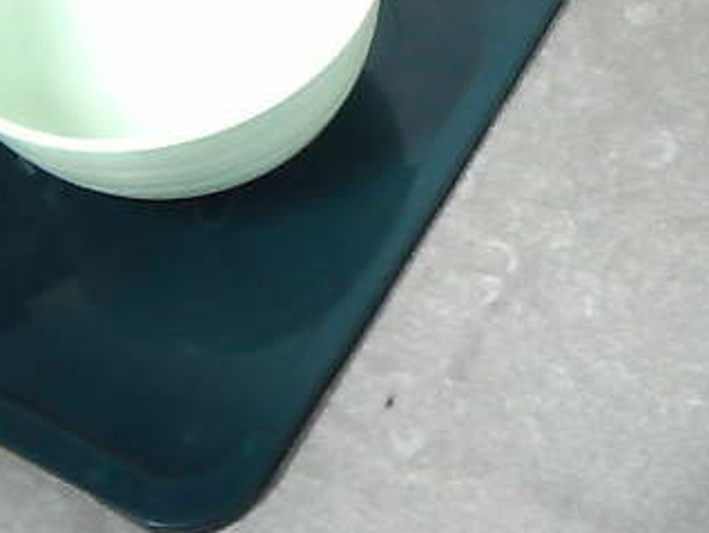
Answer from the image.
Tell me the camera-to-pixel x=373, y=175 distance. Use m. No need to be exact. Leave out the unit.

0.32

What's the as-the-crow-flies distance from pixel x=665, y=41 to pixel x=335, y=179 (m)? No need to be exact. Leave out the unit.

0.12

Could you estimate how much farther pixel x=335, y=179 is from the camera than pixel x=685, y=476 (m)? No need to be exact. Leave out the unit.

0.06

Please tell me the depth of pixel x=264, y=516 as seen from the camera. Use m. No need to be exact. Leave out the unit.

0.27

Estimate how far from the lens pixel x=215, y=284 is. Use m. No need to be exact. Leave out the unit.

0.31

